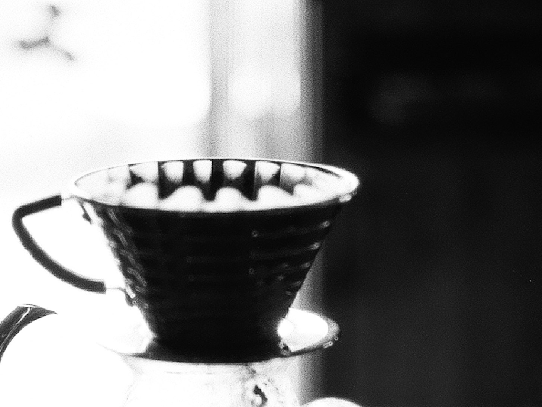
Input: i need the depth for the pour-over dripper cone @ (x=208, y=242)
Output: About 79.6 cm
